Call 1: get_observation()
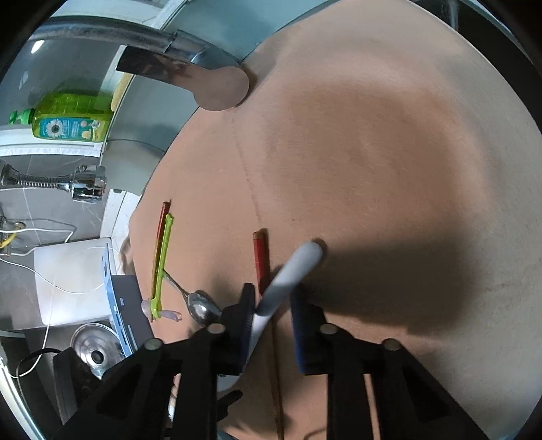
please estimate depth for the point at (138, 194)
14 in.
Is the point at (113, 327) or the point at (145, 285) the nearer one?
The point at (145, 285).
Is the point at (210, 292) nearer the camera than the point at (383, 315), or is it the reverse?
The point at (383, 315).
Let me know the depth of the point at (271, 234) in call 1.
5 in.
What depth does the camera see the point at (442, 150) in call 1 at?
3 in.
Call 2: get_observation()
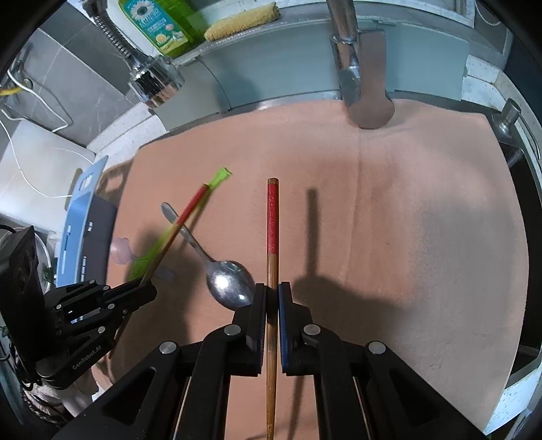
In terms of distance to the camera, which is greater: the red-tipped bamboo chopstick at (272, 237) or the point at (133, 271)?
The point at (133, 271).
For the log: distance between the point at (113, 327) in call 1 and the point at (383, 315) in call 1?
41 in.
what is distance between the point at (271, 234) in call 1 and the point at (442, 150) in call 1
4 in.
